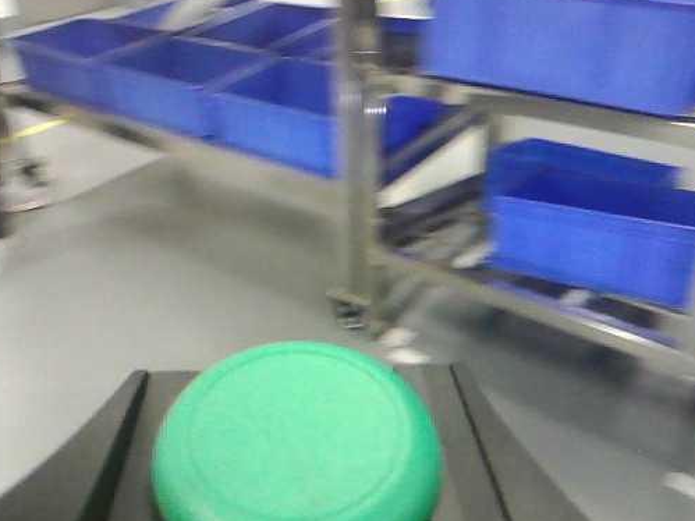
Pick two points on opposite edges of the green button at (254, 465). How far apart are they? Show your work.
Physical size ≈ 3.7 cm
Edge pixels: (153, 465), (439, 465)
Size in the image = 439 - 153 = 286 px
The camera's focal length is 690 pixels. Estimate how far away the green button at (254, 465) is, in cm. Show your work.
Depth = focal length * physical size / size in the image = 690 * 3.7 / 286 = 8.9 cm
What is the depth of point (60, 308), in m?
1.852
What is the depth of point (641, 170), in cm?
146.6
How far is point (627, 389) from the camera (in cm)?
146.9
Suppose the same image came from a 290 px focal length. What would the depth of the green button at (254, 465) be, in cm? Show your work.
Depth = focal length * physical size / size in the image = 290 * 3.7 / 286 = 3.8 cm
